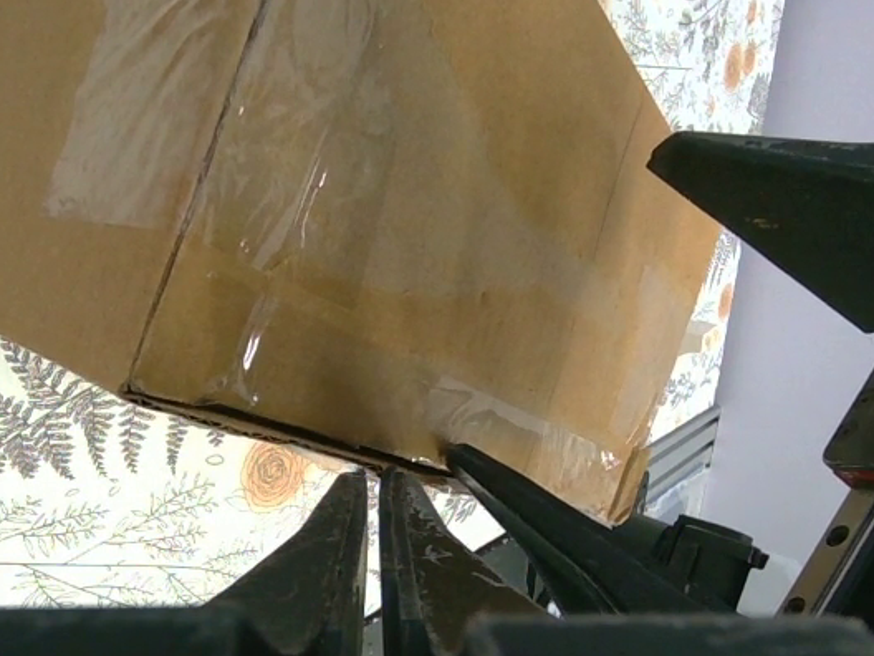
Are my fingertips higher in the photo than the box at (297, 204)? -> no
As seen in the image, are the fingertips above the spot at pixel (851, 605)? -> yes
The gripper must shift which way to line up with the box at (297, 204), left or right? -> left
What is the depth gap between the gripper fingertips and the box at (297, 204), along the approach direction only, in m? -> roughly 0.013 meters
